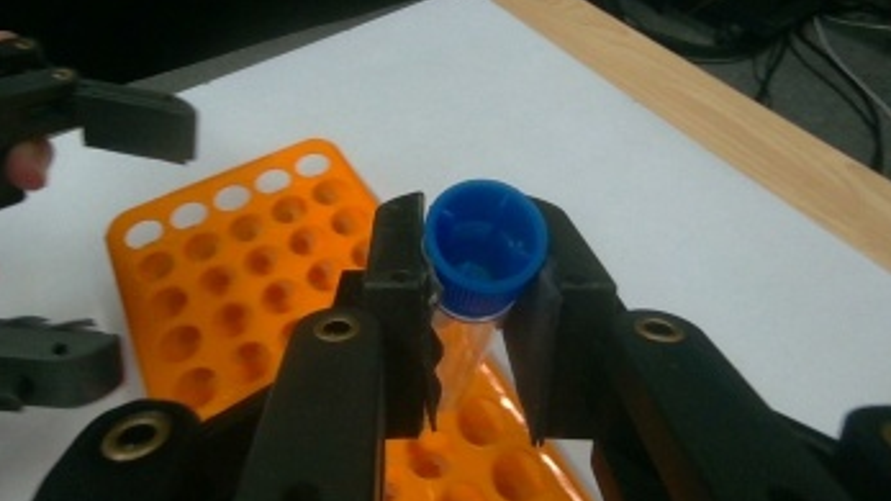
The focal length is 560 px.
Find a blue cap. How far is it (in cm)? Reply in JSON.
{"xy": [484, 219], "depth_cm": 9.1}
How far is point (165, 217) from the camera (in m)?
0.278
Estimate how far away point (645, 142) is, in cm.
37.3
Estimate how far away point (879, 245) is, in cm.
33.9
